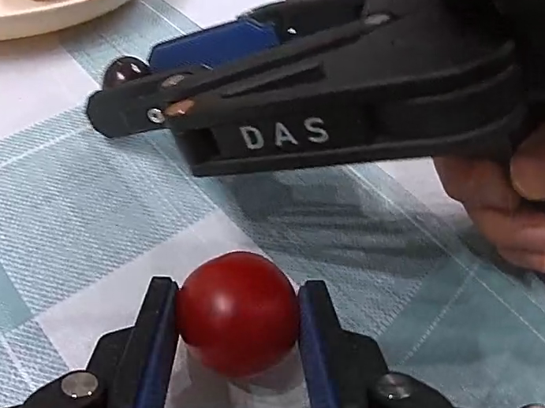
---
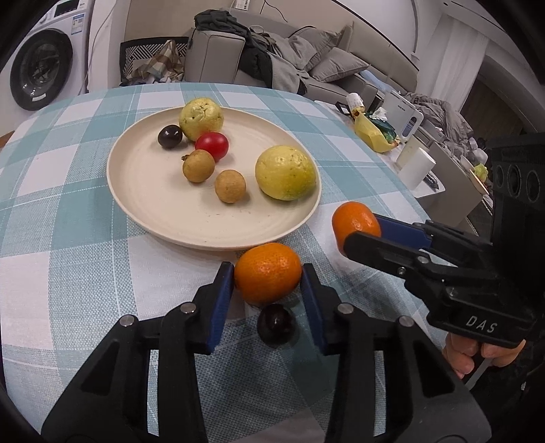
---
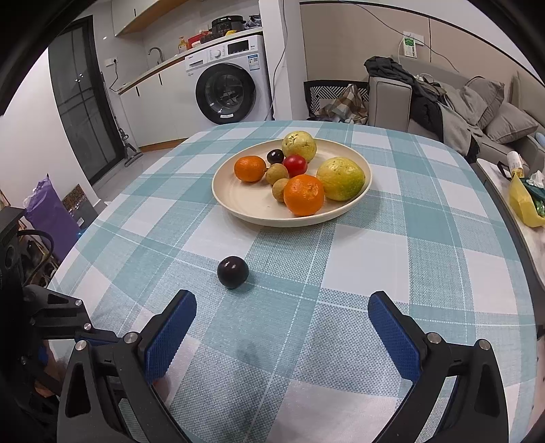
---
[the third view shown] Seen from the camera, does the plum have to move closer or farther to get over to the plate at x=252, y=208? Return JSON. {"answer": "farther"}
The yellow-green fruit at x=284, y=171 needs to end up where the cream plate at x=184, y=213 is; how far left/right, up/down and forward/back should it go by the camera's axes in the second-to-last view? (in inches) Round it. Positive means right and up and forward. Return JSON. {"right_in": -4, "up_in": -2, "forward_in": 0}
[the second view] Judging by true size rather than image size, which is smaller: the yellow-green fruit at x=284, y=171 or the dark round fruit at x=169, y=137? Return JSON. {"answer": "dark round fruit"}
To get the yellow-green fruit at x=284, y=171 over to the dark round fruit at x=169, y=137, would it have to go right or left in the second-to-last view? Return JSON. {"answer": "left"}
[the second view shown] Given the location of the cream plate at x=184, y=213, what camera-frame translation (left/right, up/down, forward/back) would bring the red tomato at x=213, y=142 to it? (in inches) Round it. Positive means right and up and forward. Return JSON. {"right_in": -1, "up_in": -3, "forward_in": -1}
